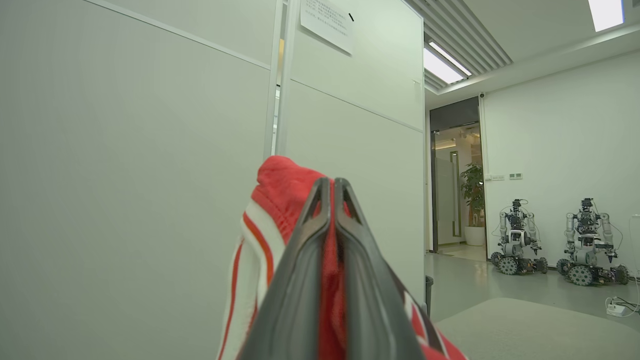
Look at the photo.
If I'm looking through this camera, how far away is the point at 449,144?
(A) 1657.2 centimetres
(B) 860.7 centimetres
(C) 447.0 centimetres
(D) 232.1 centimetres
(C)

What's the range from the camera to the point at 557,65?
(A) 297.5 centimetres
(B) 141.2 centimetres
(A)

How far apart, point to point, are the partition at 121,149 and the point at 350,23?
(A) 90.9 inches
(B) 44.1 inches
(B)

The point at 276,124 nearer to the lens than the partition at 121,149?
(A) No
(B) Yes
(A)

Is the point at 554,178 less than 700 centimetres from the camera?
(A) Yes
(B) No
(A)

